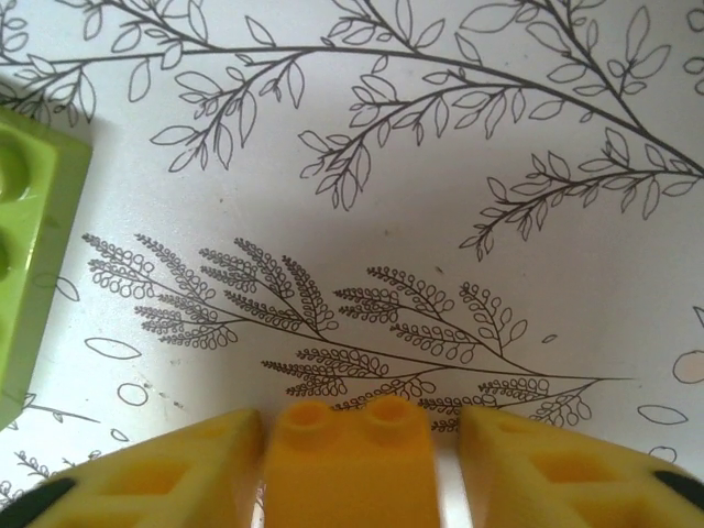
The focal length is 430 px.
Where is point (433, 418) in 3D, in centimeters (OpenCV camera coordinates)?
(1.7, 3.3, 9.2)

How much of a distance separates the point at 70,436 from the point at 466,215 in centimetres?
9.8

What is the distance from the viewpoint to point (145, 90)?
73 mm

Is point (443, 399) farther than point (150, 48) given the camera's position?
Yes

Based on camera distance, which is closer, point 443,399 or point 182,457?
point 182,457

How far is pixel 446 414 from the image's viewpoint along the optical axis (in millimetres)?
92

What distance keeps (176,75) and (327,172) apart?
0.030 m

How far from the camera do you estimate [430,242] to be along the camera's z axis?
8.0 centimetres

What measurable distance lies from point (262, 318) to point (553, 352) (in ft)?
0.195

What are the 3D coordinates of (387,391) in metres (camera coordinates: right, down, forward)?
(0.007, 0.027, 0.090)

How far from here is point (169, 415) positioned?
0.093 meters

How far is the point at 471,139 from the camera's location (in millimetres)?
75

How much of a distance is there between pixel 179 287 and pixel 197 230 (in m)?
0.012

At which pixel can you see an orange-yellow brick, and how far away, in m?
(350,463), 0.073 m

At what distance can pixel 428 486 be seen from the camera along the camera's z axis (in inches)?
2.93

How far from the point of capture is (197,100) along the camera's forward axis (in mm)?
73

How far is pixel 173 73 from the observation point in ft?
0.236
